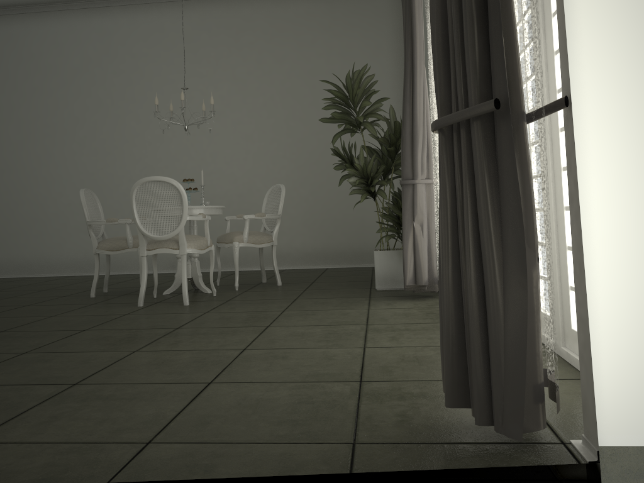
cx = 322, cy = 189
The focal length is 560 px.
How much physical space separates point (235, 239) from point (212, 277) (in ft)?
1.79

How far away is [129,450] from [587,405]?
129cm

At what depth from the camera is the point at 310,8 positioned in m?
7.83

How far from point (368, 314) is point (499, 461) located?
7.58 ft

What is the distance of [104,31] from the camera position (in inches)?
320

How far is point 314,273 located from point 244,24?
145 inches

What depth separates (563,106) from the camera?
152 cm

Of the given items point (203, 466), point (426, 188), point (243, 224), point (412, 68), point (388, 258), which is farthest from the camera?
point (243, 224)

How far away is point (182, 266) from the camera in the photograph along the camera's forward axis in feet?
15.1

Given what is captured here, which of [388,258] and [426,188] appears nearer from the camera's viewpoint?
[426,188]

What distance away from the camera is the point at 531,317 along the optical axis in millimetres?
1571

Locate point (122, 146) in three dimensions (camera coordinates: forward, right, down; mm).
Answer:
(8000, -2877, -607)

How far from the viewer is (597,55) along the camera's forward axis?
158 centimetres

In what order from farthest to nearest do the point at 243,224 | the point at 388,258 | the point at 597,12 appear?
the point at 243,224 → the point at 388,258 → the point at 597,12

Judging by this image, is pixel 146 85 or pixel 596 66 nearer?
pixel 596 66

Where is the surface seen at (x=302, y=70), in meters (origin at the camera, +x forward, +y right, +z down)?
(7.79, -0.27, -1.66)

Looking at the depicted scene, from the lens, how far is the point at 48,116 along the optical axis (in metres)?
8.14

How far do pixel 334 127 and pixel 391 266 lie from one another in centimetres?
313

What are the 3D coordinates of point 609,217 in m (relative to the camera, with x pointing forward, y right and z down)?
(1.55, 0.80, 0.08)

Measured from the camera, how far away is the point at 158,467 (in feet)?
4.90

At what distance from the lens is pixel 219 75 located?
7910mm

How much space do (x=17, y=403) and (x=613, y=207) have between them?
7.15 ft

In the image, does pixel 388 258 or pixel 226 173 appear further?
pixel 226 173
